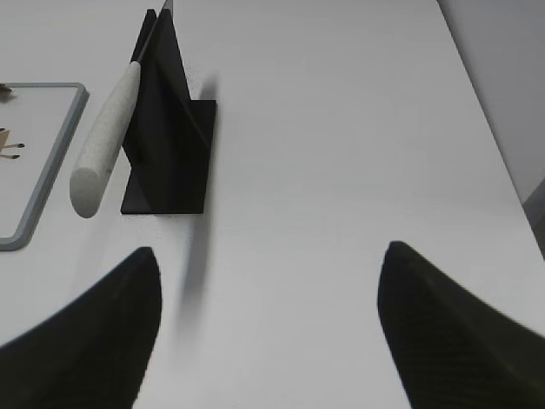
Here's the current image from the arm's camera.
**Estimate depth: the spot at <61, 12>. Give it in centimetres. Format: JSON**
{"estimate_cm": 62.6}

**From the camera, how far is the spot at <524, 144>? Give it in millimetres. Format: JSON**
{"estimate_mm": 448}

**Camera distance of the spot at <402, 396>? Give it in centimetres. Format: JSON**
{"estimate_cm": 34.1}

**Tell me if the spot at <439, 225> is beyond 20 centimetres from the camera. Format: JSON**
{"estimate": true}

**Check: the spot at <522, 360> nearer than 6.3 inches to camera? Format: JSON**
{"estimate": true}

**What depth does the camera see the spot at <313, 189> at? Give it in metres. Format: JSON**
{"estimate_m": 0.454}

